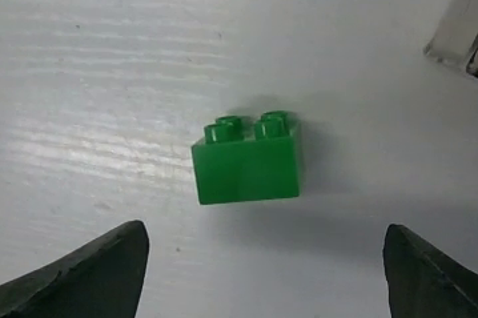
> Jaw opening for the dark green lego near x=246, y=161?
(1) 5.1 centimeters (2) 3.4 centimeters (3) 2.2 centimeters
(2)
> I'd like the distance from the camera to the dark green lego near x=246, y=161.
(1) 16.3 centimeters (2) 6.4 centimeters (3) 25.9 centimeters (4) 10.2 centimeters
(1)
